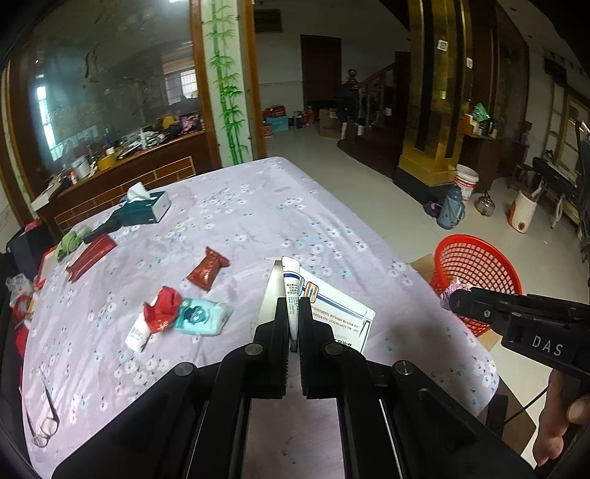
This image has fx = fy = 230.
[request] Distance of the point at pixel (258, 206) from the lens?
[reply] 53.8 cm
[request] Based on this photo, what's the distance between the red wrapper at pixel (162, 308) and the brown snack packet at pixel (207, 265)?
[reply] 10.5 cm
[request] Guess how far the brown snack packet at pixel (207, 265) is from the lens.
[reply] 35.6 cm
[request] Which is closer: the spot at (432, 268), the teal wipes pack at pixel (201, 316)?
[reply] the teal wipes pack at pixel (201, 316)
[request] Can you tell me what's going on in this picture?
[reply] A black gripper reaches over a table with a flowered cloth, where a few small packets and other items lie, in a cluttered room with a staircase at the back.
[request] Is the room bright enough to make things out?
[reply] Yes, it's fairly well lit.
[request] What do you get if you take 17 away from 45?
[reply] 28
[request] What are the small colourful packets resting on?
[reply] They are lying on a table covered with a pale, flower-patterned cloth.
